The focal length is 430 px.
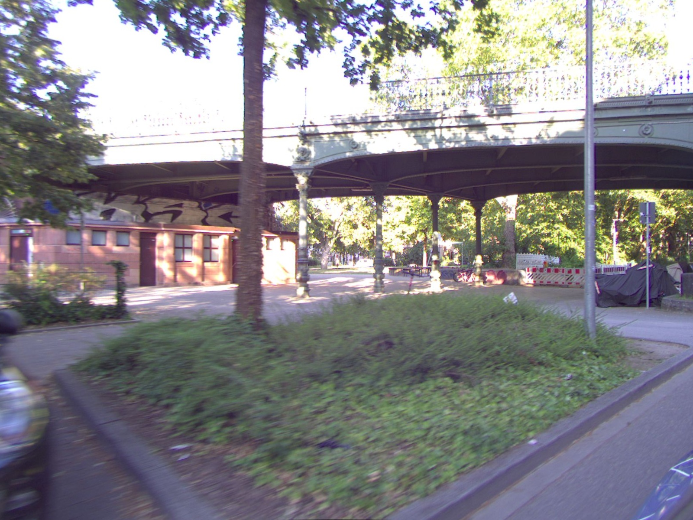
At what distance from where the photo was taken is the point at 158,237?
19.4m

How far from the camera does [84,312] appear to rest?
9895 millimetres

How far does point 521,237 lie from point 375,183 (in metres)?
18.8

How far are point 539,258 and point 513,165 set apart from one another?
12751 millimetres

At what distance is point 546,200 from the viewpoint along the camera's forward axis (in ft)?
122

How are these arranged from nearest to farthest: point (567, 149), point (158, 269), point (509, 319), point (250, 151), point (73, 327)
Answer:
1. point (250, 151)
2. point (509, 319)
3. point (73, 327)
4. point (567, 149)
5. point (158, 269)

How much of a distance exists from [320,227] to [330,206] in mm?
4845

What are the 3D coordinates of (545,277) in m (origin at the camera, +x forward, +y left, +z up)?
(28.02, -12.87, -1.06)

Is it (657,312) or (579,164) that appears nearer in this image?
(657,312)

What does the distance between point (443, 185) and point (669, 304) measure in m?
11.2

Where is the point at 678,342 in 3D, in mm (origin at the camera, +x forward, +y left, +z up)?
(7276, -5530, -1315)

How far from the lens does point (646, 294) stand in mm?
13791

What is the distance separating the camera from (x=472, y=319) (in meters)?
6.04

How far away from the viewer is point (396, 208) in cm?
5540

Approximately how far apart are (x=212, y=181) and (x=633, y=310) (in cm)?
2033

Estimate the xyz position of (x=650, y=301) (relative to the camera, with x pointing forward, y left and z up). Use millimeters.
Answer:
(14813, -10335, -1351)

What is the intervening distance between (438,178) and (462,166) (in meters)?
3.62

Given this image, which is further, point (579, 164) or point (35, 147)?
point (579, 164)

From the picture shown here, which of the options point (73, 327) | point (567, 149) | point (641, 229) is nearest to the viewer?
point (73, 327)

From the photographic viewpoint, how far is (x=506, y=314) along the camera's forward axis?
6542 mm

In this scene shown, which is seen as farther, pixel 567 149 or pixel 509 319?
pixel 567 149

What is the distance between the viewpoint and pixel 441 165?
18422 millimetres

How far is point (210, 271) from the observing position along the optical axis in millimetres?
20978
